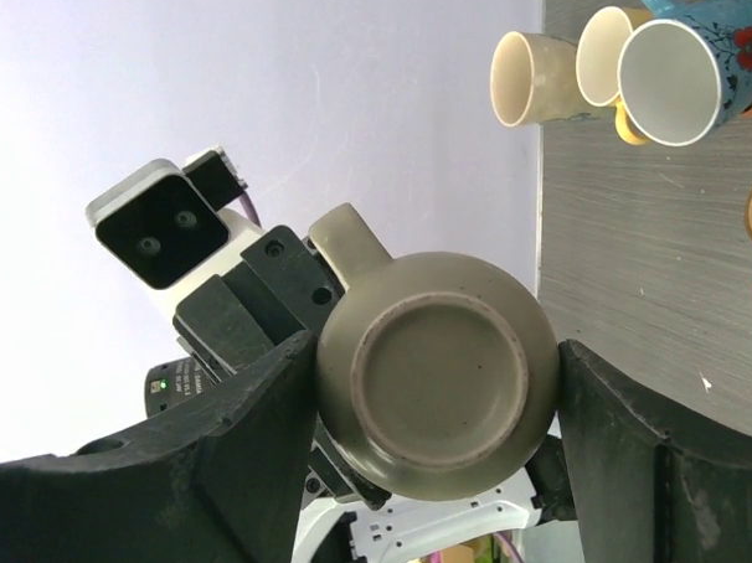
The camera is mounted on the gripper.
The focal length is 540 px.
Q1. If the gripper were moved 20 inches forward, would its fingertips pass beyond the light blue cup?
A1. yes

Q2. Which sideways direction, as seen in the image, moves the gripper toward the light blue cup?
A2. right

